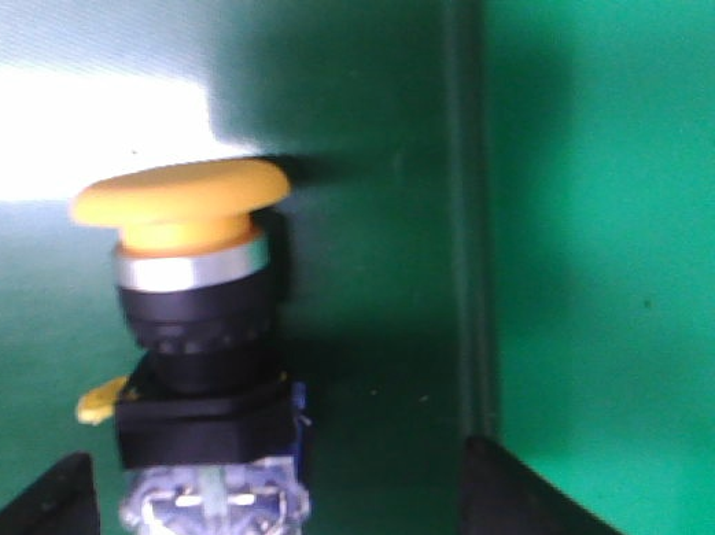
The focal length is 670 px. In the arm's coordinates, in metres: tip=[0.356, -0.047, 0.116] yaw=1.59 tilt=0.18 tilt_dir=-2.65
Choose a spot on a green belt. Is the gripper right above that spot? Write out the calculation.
Green belt: at (579, 206)
Going straight down, the gripper lands at: (295, 454)
Error right in the picture ≈ 0.081 m
Error up in the picture ≈ 0.043 m
Picture right, in the arm's axes = (cos(yaw), sin(yaw)) = (cos(1.59), sin(1.59)) = (-0.019, 1.000)
Picture up, in the arm's axes = (-sin(yaw), cos(yaw)) = (-1.000, -0.019)
Move = error right * picture right + error up * picture up = 0.081 * (-0.019, 1.000) + 0.043 * (-1.000, -0.019) = (-0.045, 0.080) m
Goal = tip + move = (0.356, -0.047) + (-0.045, 0.080) = (0.311, 0.033) m
Distance to move = sqrt((-0.045)^2 + 0.080^2) = 0.092 m
Lined up (within 0.02 m)? 0.092 >= 0.02, so no
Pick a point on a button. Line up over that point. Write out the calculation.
Button: at (201, 357)
Going straight down, the gripper lands at: (295, 454)
Error right in the picture ≈ -0.017 m
Error up in the picture ≈ 0.022 m
Picture right, in the arm's axes = (cos(yaw), sin(yaw)) = (cos(1.59), sin(1.59)) = (-0.019, 1.000)
Picture up, in the arm's axes = (-sin(yaw), cos(yaw)) = (-1.000, -0.019)
Move = error right * picture right + error up * picture up = -0.017 * (-0.019, 1.000) + 0.022 * (-1.000, -0.019) = (-0.022, -0.017) m
Goal = tip + move = (0.356, -0.047) + (-0.022, -0.017) = (0.334, -0.064) m
Distance to move = sqrt((-0.022)^2 + (-0.017)^2) = 0.028 m
Lined up already (within 0.02 m)? 0.028 >= 0.02, so no
